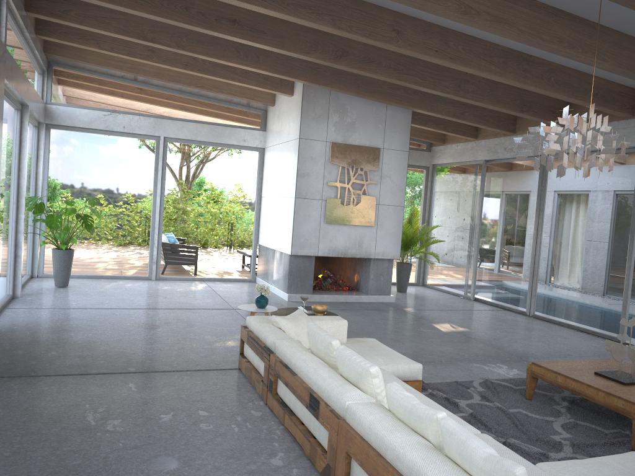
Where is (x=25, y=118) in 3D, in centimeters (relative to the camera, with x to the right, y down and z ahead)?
(-403, -165, 760)

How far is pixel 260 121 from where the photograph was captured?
10874 mm

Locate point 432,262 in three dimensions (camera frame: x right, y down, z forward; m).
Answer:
(2.29, 0.49, 10.95)

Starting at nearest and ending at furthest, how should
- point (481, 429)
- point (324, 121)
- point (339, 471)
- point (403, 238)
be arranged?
point (339, 471) < point (481, 429) < point (324, 121) < point (403, 238)

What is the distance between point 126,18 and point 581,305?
25.4ft

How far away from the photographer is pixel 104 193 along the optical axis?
995 centimetres

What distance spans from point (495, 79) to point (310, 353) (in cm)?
460

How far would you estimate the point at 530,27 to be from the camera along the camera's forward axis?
5376 mm

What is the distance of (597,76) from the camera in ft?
23.8

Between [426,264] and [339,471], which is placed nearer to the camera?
[339,471]

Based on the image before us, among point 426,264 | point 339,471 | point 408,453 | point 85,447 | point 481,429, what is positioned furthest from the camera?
point 426,264

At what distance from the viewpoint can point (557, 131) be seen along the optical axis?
3849 millimetres

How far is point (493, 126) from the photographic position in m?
9.54

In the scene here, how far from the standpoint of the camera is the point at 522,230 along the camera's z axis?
967 centimetres

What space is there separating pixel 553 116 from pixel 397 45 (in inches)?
143

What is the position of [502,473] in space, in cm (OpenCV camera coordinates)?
(69, 88, 206)

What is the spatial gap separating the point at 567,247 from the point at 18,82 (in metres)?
8.11

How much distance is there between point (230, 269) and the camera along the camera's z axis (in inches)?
429

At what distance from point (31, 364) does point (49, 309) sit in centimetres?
247

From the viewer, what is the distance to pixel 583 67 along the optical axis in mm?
6998

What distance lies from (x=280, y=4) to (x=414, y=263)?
778cm

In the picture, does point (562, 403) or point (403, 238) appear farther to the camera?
point (403, 238)

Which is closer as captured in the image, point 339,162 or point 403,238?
point 339,162
